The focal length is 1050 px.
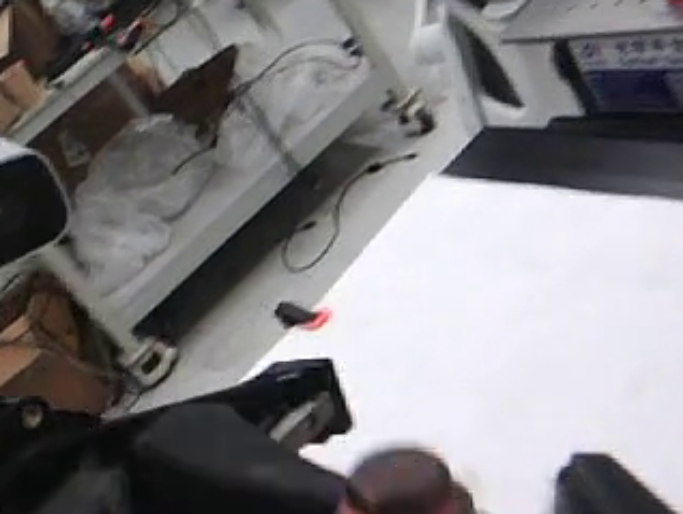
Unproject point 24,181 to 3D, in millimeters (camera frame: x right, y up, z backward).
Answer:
(-73, 17, -242)

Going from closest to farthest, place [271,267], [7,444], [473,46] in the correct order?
[7,444] → [473,46] → [271,267]

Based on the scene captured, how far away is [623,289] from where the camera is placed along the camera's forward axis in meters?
0.657

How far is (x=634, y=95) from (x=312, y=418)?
56.5 cm

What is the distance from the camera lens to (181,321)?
2.405m

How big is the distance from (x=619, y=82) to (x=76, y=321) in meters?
1.719

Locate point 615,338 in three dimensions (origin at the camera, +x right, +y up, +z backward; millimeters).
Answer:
(162, -48, -627)

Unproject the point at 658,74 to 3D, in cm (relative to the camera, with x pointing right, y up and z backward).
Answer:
(22.6, 13.0, -75.4)

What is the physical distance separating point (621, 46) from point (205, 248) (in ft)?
5.345

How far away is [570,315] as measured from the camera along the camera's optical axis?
2.187 feet

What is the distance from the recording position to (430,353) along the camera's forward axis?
2.345ft

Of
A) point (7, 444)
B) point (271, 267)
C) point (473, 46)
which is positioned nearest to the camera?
point (7, 444)

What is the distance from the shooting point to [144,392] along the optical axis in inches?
88.58

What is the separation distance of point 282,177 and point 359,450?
1732mm

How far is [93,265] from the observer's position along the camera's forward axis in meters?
2.331

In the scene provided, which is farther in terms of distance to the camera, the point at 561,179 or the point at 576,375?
the point at 561,179

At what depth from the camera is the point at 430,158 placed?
2.351 meters

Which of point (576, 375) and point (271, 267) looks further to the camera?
point (271, 267)

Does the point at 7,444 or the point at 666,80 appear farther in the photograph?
the point at 666,80

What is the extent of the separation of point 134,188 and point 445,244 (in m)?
1.761

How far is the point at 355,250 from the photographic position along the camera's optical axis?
7.265 ft

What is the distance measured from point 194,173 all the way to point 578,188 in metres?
1.755

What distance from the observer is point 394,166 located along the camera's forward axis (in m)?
2.412
